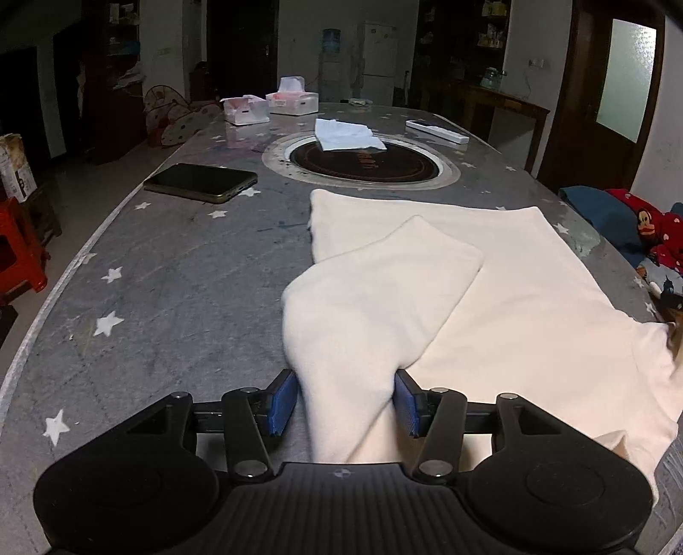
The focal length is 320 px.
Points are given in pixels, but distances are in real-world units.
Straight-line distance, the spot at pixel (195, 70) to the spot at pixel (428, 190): 437 cm.
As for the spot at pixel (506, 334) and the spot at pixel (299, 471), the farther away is the spot at pixel (506, 334).
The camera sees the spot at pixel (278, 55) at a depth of 346 cm.
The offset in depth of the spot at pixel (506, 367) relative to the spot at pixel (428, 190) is -20 cm.
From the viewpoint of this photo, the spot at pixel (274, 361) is 18 cm away.
